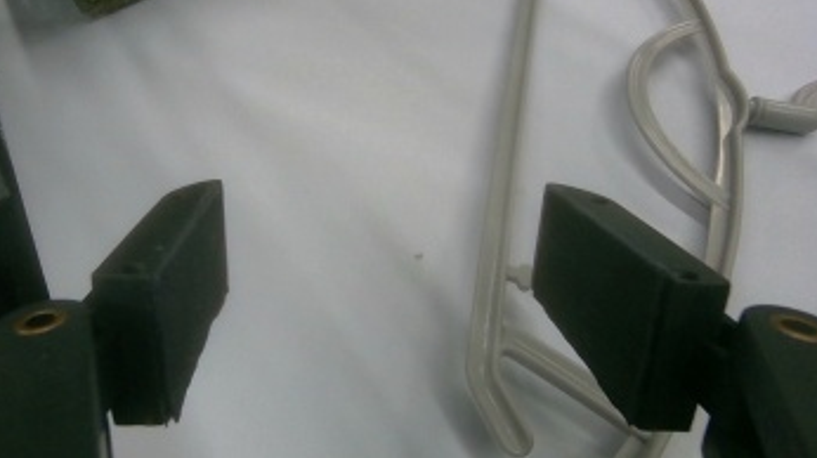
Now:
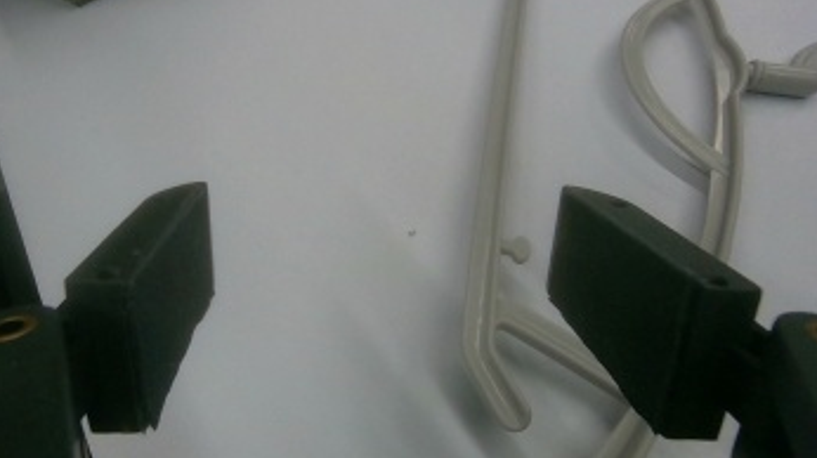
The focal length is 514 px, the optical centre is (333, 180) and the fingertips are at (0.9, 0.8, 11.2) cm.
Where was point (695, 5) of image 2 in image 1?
[699, 40]
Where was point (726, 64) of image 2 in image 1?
[728, 100]
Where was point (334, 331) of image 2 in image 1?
[341, 349]
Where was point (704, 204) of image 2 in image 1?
[704, 236]
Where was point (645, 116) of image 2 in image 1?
[649, 148]
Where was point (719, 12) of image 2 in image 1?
[721, 48]
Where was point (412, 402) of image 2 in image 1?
[416, 424]
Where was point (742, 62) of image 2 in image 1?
[744, 98]
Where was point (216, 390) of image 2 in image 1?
[224, 401]
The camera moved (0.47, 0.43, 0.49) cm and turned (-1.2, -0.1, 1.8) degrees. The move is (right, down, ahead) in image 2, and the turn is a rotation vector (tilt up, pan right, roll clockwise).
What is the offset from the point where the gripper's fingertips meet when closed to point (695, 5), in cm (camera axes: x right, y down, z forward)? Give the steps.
Same point in image 1: (699, 40)
Lens distortion: small, but the point shifts too little to triangulate reliably
Depth by eye ≈ 25.2 cm
Right of the camera ≈ 17.9 cm
Down from the camera ≈ -8.7 cm
From the fingertips = (right, down, depth) − fingertips = (17.9, -8.7, 25.2) − (0.9, 0.8, 11.2) = (17.0, -9.5, 14.0) cm
Between the fingers? no
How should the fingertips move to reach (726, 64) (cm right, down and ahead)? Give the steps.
Same point in image 1: (728, 100)
Lens distortion: small
Without the rotation = (728, 100) rotated by (1.2, 0.1, -1.8) degrees = (728, 76)
Shift in y = 76 − 64 = 12 px
Pixels from centre = 76 − 180 = -104 px
Depth = (focal length × move down − pixels from centre × move ahead) / shift = (514 × 0.43 − (-104) × 0.49) / 12 = (221.02 − (-50.96)) / 12 = 271.98 / 12 = 22.7 cm
Right of the camera ≈ 17.5 cm
Down from the camera ≈ -5.2 cm
From the fingertips = (right, down, depth) − fingertips = (17.5, -5.2, 22.7) − (0.9, 0.8, 11.2) = (16.6, -6.0, 11.5) cm
Between the fingers? no
